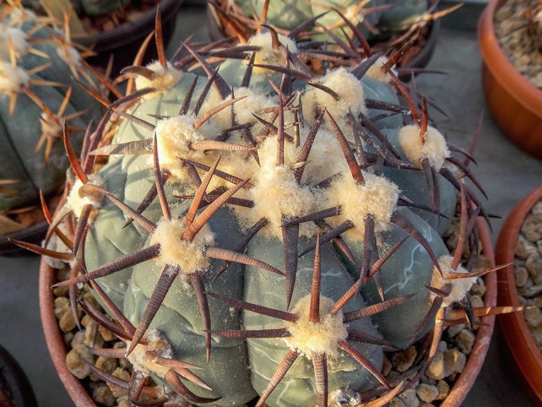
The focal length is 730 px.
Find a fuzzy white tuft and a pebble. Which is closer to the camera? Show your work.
Fuzzy white tuft: pixel (277, 191), depth ~ 17.8 cm
Pebble: pixel (78, 362), depth ~ 23.7 cm
Compare the depths: 17.8 < 23.7
Closer: fuzzy white tuft
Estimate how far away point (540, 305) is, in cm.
27.1
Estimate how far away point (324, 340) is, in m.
0.172
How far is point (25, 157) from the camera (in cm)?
27.9
